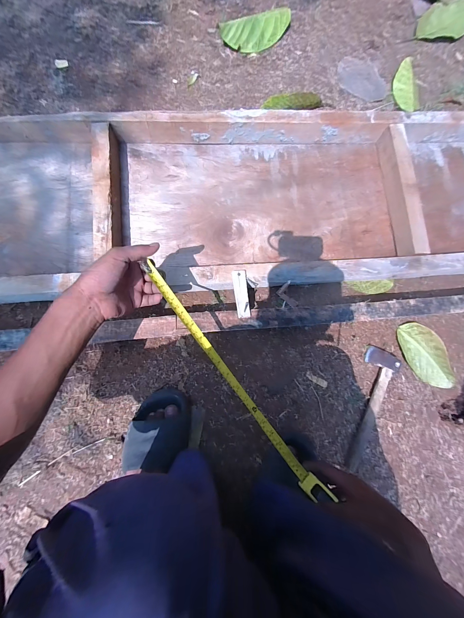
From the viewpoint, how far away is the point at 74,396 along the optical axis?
494 mm

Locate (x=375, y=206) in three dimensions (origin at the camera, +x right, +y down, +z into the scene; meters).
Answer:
(0.355, -0.254, 0.603)

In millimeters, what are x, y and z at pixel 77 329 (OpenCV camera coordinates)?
(-196, 26, 310)

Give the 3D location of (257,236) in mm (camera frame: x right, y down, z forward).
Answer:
(60, -170, 568)

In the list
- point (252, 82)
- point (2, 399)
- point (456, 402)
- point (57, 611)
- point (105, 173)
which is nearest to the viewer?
point (57, 611)

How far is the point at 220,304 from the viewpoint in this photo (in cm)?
55.0

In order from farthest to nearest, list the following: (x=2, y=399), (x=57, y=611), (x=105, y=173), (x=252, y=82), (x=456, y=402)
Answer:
(x=252, y=82) > (x=456, y=402) > (x=105, y=173) > (x=2, y=399) > (x=57, y=611)

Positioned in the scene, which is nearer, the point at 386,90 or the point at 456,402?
the point at 456,402

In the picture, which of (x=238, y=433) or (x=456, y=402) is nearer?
(x=238, y=433)

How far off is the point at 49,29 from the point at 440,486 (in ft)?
4.75

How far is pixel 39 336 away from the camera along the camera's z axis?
0.29 meters

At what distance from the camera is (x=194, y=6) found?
0.69 meters

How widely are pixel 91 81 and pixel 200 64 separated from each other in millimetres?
283

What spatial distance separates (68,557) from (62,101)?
2.836 ft

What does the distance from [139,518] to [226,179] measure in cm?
62.3

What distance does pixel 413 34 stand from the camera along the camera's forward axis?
28.15 inches

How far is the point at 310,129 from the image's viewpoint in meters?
0.58

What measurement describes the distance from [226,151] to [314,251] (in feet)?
1.07

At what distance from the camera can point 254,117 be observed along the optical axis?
0.55 metres

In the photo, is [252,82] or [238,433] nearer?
[238,433]

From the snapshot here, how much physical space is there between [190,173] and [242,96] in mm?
282

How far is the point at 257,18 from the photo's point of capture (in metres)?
0.64

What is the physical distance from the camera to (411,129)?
609 mm
